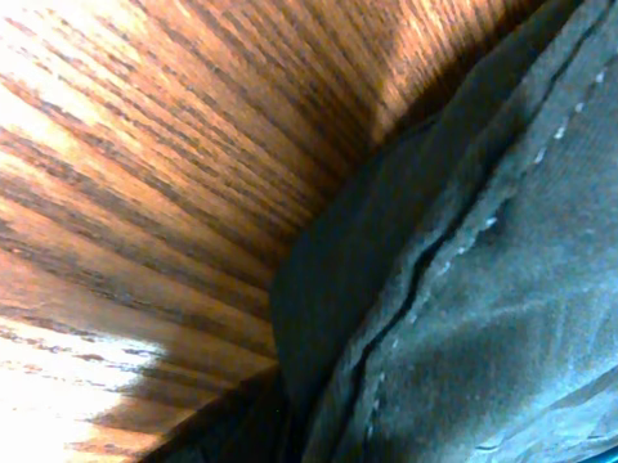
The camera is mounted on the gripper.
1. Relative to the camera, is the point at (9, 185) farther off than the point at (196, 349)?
No
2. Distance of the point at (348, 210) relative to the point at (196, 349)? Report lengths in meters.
Roughly 0.039 m
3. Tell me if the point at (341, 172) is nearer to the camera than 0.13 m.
Yes
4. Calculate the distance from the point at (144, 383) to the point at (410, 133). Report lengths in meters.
Roughly 0.067 m
